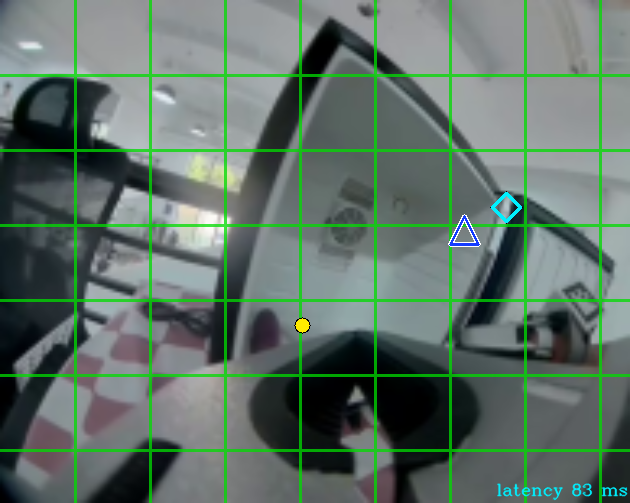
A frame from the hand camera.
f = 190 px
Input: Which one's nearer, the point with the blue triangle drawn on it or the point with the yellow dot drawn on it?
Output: The closer one is the point with the blue triangle drawn on it.
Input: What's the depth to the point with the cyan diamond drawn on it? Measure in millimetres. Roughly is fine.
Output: 257 mm from the camera.
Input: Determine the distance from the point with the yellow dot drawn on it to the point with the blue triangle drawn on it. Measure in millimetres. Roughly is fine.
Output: approx 427 mm
